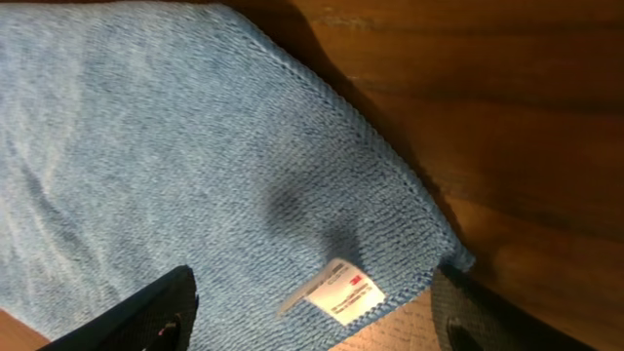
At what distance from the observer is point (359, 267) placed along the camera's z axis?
0.106 m

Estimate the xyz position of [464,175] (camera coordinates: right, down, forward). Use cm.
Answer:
(4.3, 0.1, 8.7)

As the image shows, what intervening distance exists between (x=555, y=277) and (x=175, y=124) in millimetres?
134

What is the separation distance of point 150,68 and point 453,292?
12.6 cm

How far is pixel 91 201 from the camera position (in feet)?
0.524

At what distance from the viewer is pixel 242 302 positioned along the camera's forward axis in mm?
134

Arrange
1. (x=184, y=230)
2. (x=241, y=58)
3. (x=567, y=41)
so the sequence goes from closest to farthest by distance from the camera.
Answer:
(x=567, y=41), (x=241, y=58), (x=184, y=230)

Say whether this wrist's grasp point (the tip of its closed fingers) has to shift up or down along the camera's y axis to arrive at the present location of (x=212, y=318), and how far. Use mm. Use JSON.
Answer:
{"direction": "down", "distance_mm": 32}

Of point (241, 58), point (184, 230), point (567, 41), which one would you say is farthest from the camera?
point (184, 230)

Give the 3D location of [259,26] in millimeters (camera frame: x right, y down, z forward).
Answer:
(-16, -48, 102)

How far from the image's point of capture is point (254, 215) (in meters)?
0.120

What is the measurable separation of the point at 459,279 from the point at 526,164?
3.4 centimetres

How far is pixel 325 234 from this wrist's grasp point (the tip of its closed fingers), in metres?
0.021

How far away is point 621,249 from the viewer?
0.077 metres

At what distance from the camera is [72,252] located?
0.179 meters

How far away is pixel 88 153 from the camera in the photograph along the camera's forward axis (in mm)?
149

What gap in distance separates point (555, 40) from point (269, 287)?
0.386ft

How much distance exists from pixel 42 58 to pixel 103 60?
0.042m

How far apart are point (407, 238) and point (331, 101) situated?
0.048 metres

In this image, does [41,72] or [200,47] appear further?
[41,72]

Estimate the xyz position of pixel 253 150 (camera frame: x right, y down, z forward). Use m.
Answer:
(-0.020, -0.008, 0.113)

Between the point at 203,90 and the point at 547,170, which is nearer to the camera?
the point at 547,170

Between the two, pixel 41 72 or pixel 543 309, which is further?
pixel 41 72

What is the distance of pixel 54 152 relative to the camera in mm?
160

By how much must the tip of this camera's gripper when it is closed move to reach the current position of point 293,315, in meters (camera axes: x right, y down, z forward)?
(-0.006, 0.021, 0.029)

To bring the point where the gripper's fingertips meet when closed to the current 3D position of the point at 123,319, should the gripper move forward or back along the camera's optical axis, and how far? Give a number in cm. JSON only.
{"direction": "back", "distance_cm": 3.2}

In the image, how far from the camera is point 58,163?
0.527ft
